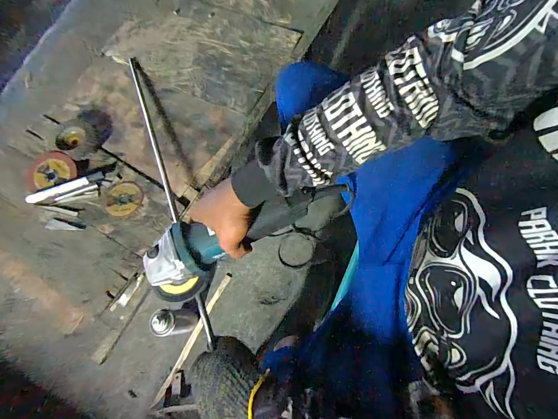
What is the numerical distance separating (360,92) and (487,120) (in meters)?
0.111

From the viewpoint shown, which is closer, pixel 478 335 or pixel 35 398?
pixel 478 335

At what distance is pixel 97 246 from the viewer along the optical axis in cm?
53.5

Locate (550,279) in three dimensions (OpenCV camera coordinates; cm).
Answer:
(18.1, 4.7, 20.3)

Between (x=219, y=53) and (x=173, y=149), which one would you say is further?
(x=219, y=53)

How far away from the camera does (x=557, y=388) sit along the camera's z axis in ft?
0.645

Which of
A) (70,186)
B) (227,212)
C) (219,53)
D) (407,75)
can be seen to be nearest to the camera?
(407,75)

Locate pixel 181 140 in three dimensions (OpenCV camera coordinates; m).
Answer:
(-0.201, -0.143, 0.627)

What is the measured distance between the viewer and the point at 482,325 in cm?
26.7

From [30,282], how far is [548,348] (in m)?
0.681

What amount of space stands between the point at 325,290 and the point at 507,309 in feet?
2.207

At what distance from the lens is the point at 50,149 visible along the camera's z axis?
589mm

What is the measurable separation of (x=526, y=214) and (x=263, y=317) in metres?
0.773

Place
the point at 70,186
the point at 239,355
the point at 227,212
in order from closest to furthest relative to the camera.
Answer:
the point at 227,212 < the point at 239,355 < the point at 70,186

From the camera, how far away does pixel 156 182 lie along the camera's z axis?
584 millimetres

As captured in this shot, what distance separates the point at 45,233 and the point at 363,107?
1.874ft

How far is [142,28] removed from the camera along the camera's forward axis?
27.98 inches

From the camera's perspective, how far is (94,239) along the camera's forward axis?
1.771 feet

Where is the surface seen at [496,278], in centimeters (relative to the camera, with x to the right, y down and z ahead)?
(17.9, 5.7, 25.0)

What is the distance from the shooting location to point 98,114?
2.101 feet

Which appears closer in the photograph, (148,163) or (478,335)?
(478,335)

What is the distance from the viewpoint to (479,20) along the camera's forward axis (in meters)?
0.228

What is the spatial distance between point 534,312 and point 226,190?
0.309m
